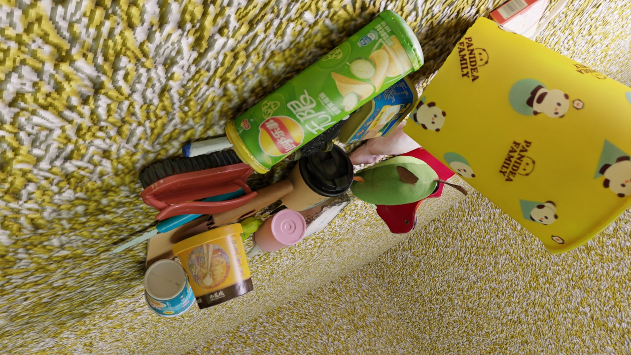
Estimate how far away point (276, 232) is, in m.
0.85
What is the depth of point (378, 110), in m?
0.60
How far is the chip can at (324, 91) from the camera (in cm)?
49.1
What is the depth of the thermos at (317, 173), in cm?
73.1
